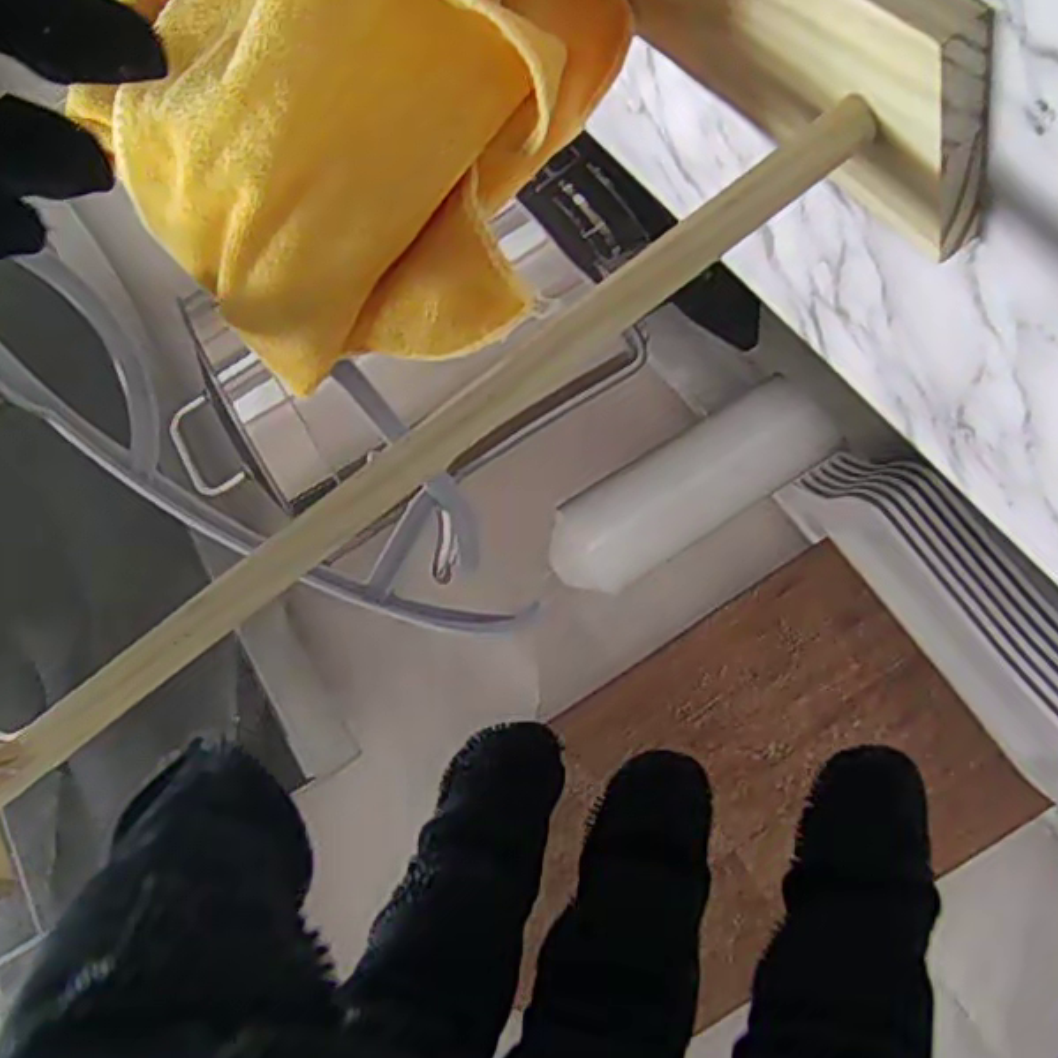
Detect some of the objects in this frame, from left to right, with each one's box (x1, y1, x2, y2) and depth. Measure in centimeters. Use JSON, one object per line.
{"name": "black plastic object", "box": [518, 134, 763, 351], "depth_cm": 60.8}
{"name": "brown wooden board", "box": [523, 544, 1051, 1028], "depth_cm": 46.0}
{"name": "white cylindrical roll", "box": [549, 378, 841, 593], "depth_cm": 50.5}

